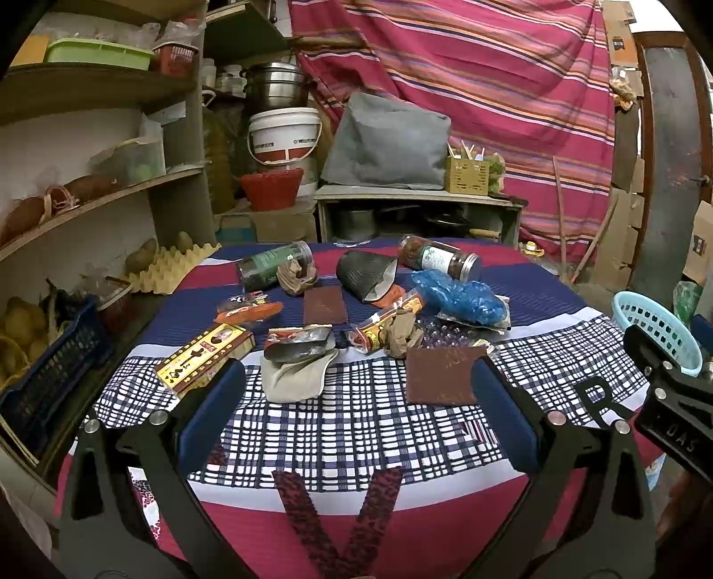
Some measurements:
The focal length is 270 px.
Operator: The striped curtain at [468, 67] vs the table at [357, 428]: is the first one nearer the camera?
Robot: no
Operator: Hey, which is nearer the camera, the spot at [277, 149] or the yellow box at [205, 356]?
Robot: Measured from the camera, the closer of the spot at [277, 149] and the yellow box at [205, 356] is the yellow box at [205, 356].
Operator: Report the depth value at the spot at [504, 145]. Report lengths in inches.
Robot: The spot at [504, 145] has a depth from the camera of 44 in.
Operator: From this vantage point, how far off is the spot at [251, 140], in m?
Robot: The distance between the lens and the spot at [251, 140] is 0.98 m.
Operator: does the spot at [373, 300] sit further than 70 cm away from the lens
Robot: no
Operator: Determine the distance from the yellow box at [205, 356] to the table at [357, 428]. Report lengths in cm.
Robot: The distance separating the yellow box at [205, 356] and the table at [357, 428] is roughly 18 cm.
